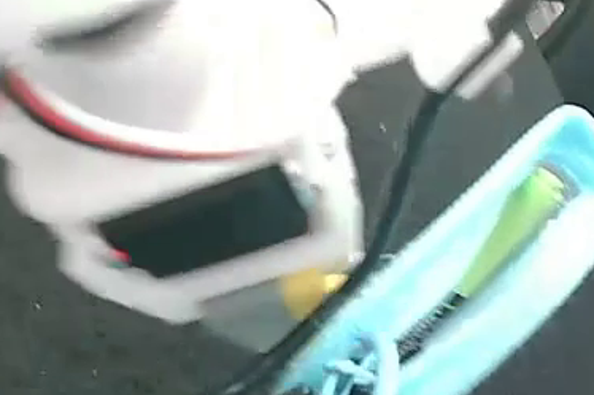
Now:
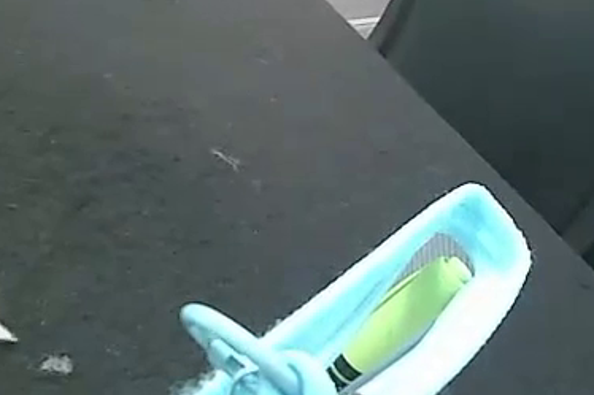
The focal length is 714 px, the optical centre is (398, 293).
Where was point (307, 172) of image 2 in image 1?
[460, 164]
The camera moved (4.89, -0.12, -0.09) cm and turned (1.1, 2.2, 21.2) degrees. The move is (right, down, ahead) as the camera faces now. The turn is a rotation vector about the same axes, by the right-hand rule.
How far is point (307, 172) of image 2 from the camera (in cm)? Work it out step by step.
Same point in image 1: (460, 164)
Lens distortion: small
Corrected for the turn = (460, 164) rotated by (-1.1, -2.2, -21.2) degrees = (385, 169)
Parallax in x = 385 - 307 = 78 px
Pixels from centre = 385 - 398 = -13 px
Depth = (focal length × move right - pixels from centre × move ahead) / parallax = (714 × 4.89 - (-13) × (-0.09)) / 78 = (3491.46 - 1.17) / 78 = 3490.29 / 78 = 44.7 cm
